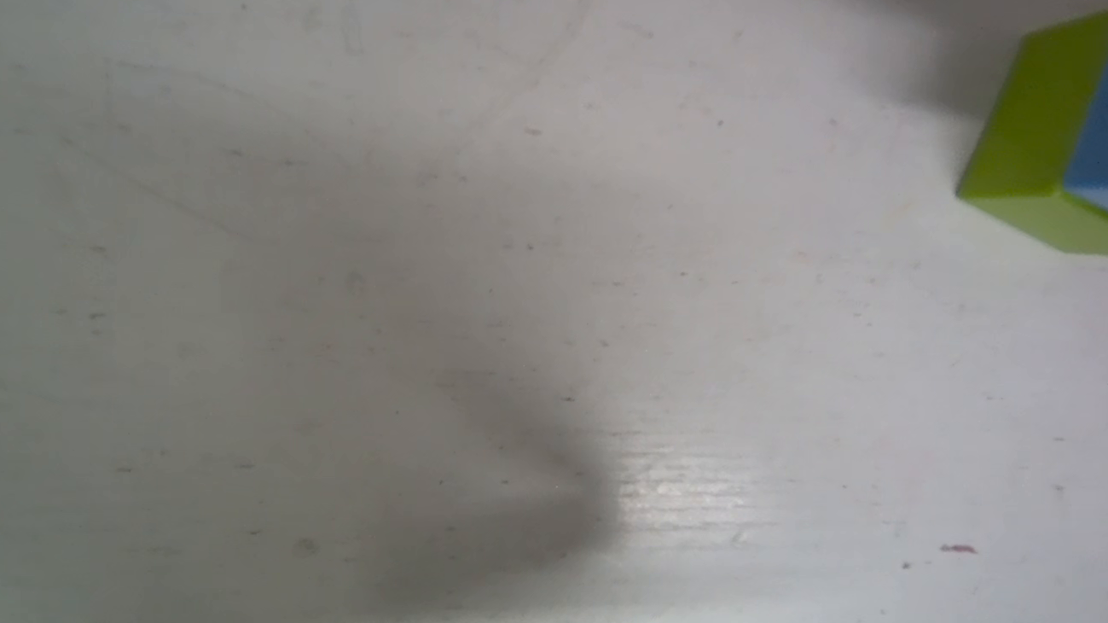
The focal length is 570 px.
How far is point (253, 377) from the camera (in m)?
0.101
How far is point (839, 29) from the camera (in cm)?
10.3
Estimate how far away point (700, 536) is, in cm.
12.2
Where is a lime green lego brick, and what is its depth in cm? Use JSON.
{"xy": [1029, 138], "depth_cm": 10.2}
